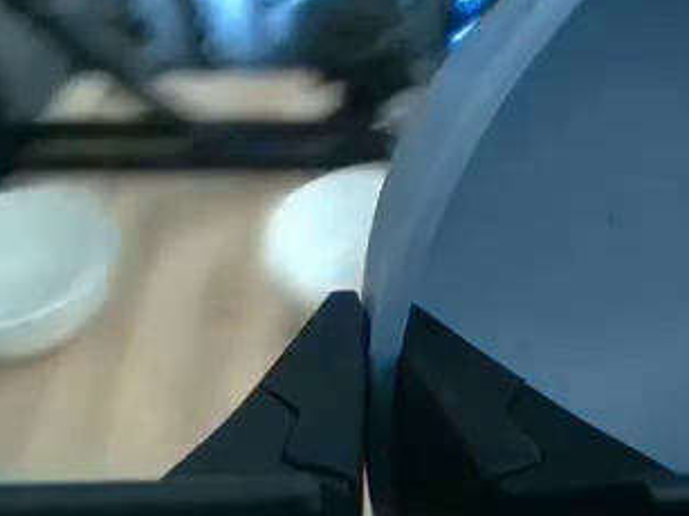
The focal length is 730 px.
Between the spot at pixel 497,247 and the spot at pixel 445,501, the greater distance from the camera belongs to the spot at pixel 497,247.
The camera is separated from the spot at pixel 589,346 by 14 centimeters.
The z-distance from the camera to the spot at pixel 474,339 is 13 centimeters.
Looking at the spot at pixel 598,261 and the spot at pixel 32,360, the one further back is the spot at pixel 32,360.
